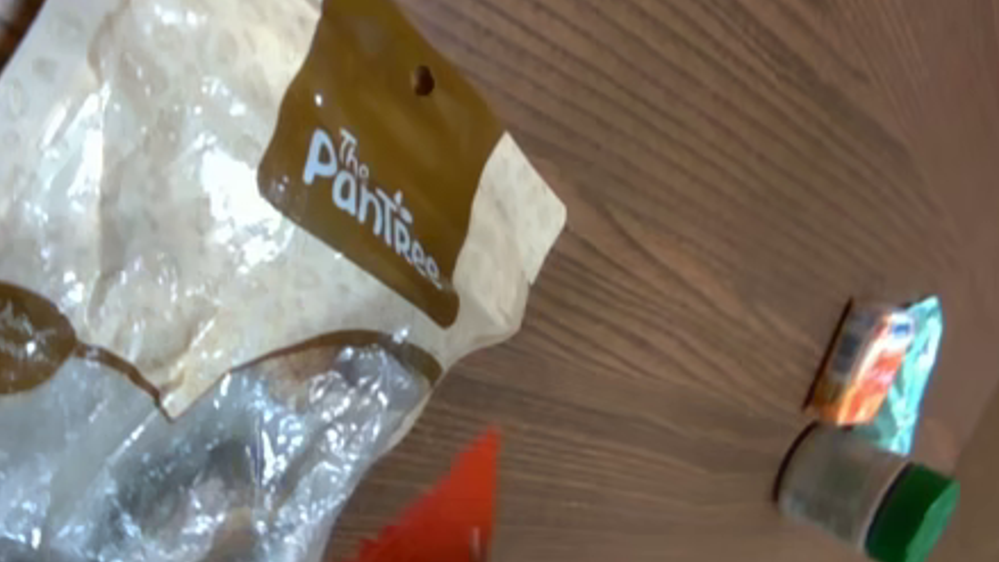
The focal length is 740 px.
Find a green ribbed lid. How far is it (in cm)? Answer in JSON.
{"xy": [913, 515], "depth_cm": 42.0}
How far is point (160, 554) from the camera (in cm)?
17.0
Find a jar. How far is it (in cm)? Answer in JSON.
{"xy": [856, 490], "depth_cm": 44.3}
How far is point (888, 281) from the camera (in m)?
0.481
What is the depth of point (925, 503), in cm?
42.0
